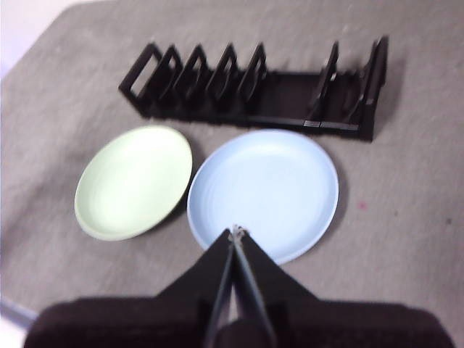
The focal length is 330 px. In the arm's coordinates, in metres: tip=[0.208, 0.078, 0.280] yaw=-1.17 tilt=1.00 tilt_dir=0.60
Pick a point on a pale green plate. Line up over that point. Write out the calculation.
Pale green plate: at (134, 181)
Spot straight below the gripper: (311, 346)
Gap right in the image ~ -0.255 m
Gap up in the image ~ 0.242 m
Image right, in the arm's axes = (cos(yaw), sin(yaw)) = (cos(-1.17), sin(-1.17)) = (0.390, -0.921)
Image up, in the arm's axes = (-sin(yaw), cos(yaw)) = (0.921, 0.390)
Move = gap right * image right + gap up * image up = -0.255 * (0.390, -0.921) + 0.242 * (0.921, 0.390) = (0.123, 0.329) m
Goal = tip + move = (0.208, 0.078) + (0.123, 0.329) = (0.331, 0.407) m
Distance to move = sqrt(0.123**2 + 0.329**2) = 0.351 m
Lined up before moving (within 0.02 m)? 0.351 >= 0.02, so no
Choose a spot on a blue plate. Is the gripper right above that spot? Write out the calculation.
Blue plate: at (268, 183)
Spot straight below the gripper: (311, 346)
Gap right in the image ~ -0.035 m
Gap up in the image ~ 0.200 m
Image right, in the arm's axes = (cos(yaw), sin(yaw)) = (cos(-1.17), sin(-1.17)) = (0.390, -0.921)
Image up, in the arm's axes = (-sin(yaw), cos(yaw)) = (0.921, 0.390)
Move = gap right * image right + gap up * image up = -0.035 * (0.390, -0.921) + 0.200 * (0.921, 0.390) = (0.171, 0.110) m
Goal = tip + move = (0.208, 0.078) + (0.171, 0.110) = (0.379, 0.188) m
Distance to move = sqrt(0.171**2 + 0.110**2) = 0.203 m
Lined up (within 0.02 m)? 0.203 >= 0.02, so no
